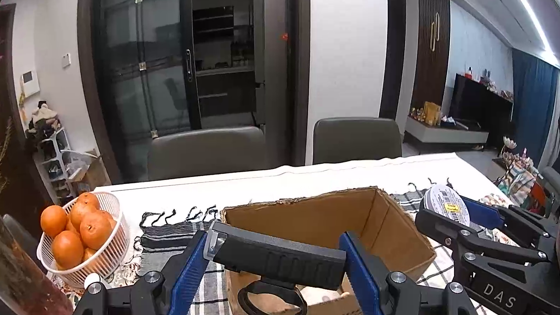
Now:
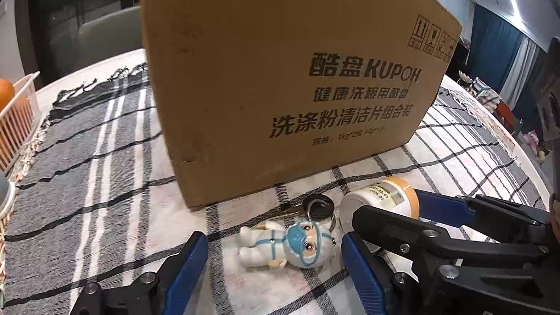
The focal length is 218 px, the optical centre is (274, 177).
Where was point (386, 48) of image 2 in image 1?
[347, 310]
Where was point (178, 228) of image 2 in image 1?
out of view
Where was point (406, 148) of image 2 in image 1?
hidden
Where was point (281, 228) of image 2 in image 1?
out of view
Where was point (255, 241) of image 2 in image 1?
out of view
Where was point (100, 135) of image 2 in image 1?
hidden
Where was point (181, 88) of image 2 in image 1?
out of view
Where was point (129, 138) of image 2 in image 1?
[214, 295]
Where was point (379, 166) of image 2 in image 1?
out of view
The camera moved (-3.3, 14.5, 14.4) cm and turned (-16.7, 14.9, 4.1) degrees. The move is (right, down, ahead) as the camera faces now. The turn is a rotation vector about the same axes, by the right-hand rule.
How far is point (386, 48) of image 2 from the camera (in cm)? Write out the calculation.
Match in image 1: (347, 310)
Lens distortion: too large to triangulate
Depth ~ 9.3 cm
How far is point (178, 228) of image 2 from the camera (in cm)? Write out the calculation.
Match in image 1: out of view, so can't triangulate
Depth ~ 12.5 cm
